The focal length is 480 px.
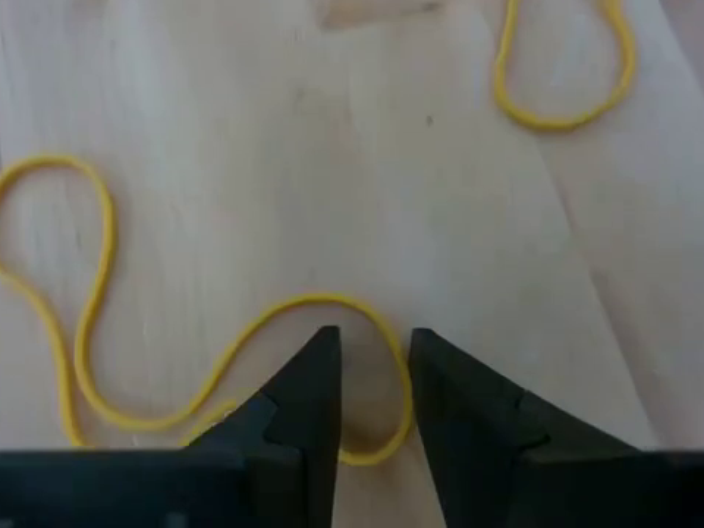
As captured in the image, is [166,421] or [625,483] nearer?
[625,483]

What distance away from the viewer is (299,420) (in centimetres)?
6.5

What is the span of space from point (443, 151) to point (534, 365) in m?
0.057

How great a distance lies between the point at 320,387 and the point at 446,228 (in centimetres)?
5.8

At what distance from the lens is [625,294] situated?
11.7 centimetres

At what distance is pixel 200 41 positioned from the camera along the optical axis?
0.124 meters

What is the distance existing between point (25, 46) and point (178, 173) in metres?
0.057

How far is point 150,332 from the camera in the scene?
0.116m

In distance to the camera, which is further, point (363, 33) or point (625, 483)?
point (363, 33)

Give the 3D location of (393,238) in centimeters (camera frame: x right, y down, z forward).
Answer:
(1.0, -0.6, 11.8)

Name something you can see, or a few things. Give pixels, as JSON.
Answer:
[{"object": "long yellow rubber band", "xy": [150, 423]}]

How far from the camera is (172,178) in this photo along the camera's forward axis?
120mm

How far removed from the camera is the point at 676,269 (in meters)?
0.118

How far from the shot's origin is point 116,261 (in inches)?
4.64

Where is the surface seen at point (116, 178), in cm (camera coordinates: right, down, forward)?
(-6.1, -2.2, 12.0)

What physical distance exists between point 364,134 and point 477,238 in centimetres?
3.9

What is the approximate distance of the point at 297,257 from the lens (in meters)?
0.118

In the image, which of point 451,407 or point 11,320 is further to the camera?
point 11,320
